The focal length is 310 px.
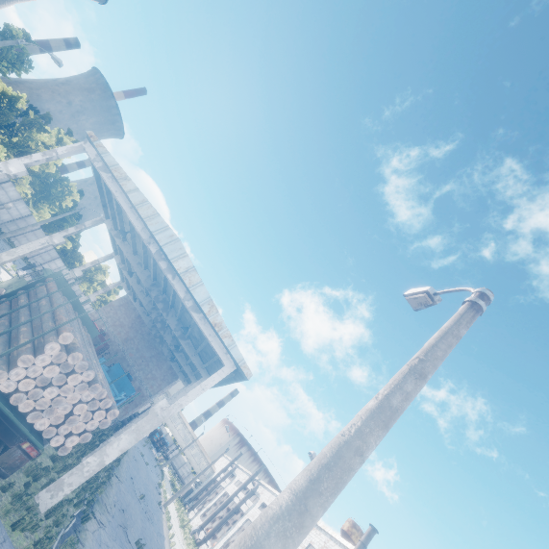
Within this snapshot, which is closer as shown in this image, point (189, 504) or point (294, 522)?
point (294, 522)

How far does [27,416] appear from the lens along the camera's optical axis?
7.40 m

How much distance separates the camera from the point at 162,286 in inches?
751

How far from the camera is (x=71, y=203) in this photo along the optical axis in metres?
41.0

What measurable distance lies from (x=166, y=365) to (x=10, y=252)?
706 inches

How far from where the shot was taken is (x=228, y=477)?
182ft

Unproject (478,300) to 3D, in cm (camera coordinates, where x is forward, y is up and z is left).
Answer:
(452, -37, -291)

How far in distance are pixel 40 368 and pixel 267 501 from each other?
4215 centimetres

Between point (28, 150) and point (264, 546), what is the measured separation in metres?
40.2

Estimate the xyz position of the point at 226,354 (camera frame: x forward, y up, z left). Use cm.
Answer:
(1378, -359, 221)

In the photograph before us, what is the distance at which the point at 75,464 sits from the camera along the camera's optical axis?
13918mm

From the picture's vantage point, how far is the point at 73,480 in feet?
34.1

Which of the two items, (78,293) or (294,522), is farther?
(78,293)

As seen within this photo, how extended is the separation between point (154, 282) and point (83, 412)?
13262 mm

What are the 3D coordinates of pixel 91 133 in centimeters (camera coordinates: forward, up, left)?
(1499, 705, 915)

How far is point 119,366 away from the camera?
25586 millimetres

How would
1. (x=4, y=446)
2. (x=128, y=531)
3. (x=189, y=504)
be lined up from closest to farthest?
1. (x=4, y=446)
2. (x=128, y=531)
3. (x=189, y=504)

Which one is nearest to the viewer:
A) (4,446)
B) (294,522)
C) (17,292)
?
(294,522)

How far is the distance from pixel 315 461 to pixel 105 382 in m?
8.80

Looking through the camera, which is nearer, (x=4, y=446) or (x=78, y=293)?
(x=4, y=446)

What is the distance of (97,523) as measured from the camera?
13714mm

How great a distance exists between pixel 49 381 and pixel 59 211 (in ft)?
139

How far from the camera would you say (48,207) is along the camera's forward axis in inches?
1543
